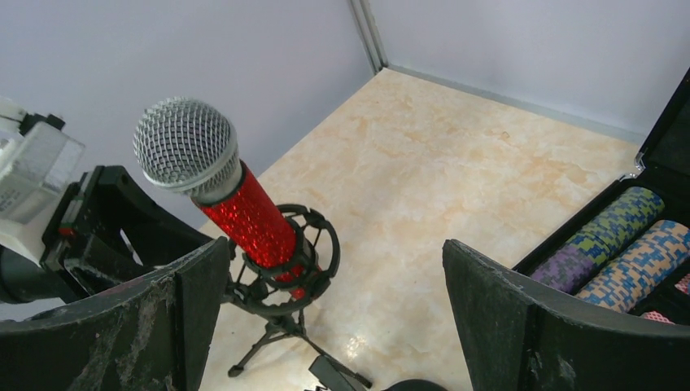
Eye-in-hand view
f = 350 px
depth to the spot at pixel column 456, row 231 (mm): 482
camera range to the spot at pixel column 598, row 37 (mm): 444
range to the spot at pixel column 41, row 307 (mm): 584
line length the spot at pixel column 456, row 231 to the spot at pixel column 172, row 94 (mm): 515
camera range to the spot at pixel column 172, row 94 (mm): 599
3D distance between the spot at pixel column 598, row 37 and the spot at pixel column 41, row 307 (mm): 931
